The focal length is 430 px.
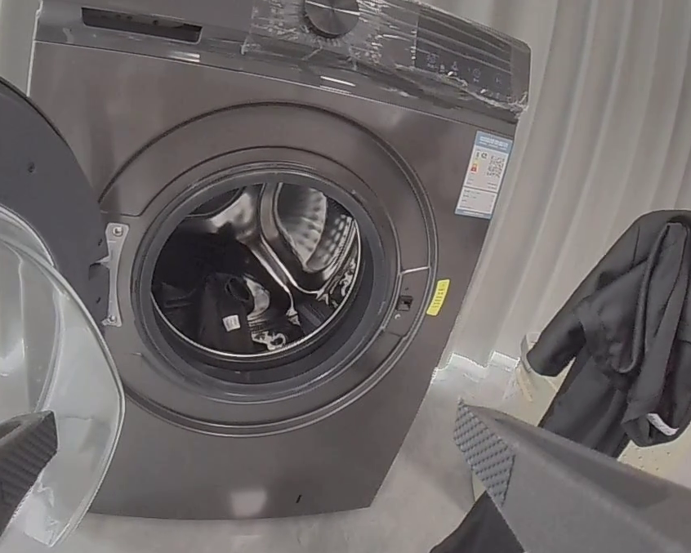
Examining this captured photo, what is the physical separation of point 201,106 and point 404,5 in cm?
25.4

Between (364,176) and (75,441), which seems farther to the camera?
(364,176)

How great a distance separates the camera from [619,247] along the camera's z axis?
13.67 inches

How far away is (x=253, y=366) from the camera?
2.042 ft

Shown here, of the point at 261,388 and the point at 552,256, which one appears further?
the point at 552,256

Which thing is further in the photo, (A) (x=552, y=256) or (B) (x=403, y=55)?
(A) (x=552, y=256)

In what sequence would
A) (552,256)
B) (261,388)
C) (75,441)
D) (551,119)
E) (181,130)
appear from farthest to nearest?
1. (552,256)
2. (551,119)
3. (261,388)
4. (181,130)
5. (75,441)

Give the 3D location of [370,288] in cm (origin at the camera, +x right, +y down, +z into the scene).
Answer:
(3.3, 1.6, 57.1)

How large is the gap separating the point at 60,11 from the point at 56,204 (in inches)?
7.66

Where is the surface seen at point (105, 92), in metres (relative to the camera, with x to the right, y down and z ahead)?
(-0.228, -0.175, 0.340)

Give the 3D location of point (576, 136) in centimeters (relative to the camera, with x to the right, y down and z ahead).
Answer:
(70.2, -38.4, 118.1)

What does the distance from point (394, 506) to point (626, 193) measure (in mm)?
1269

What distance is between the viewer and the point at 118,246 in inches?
16.51

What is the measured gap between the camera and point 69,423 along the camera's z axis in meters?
0.307

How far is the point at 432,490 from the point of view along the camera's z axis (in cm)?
90.0

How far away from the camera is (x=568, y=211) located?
1297 millimetres

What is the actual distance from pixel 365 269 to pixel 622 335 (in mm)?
326

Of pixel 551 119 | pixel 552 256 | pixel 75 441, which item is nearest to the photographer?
pixel 75 441

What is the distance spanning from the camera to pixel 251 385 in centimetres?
57.1

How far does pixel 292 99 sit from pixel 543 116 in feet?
3.138

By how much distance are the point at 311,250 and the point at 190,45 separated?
0.535 m

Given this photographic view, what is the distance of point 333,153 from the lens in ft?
1.529

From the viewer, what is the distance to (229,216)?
0.732 metres
